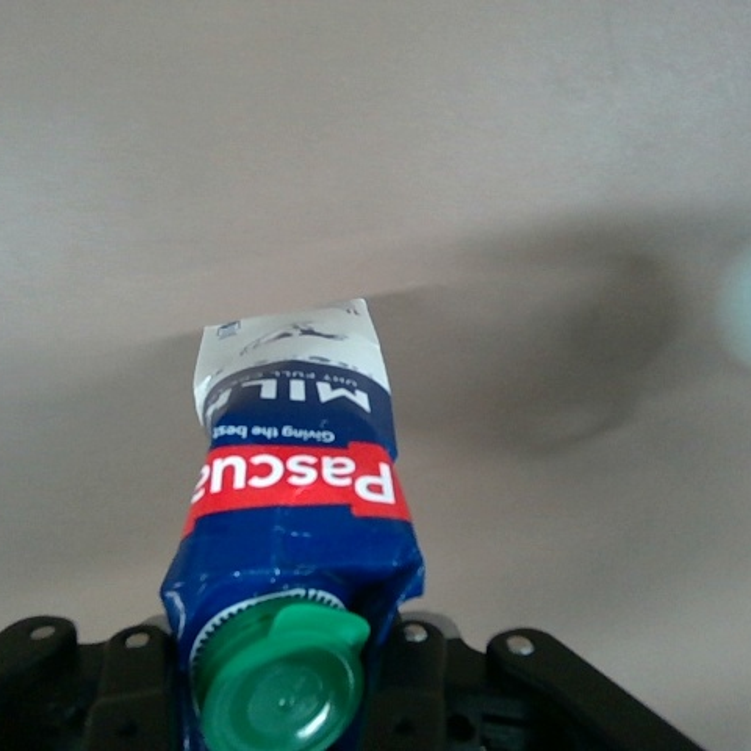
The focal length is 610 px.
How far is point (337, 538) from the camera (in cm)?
11.4
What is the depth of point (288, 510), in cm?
11.8
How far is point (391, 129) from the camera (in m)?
0.343
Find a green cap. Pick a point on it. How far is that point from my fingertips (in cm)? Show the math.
Where the fingertips would meet: pixel (322, 611), depth ≈ 16.4 cm
Green cap: pixel (280, 668), depth ≈ 10.1 cm
Forward = object depth - fingertip depth = 10.1 - 16.4 = -6.3 cm
Right of the fingertips ≈ -0.3 cm
Down from the fingertips ≈ -1.4 cm
Total distance = √(forward² + right² + down²) = √((-6.3)² + (-0.3)² + (-1.4)²) = 6.5 cm
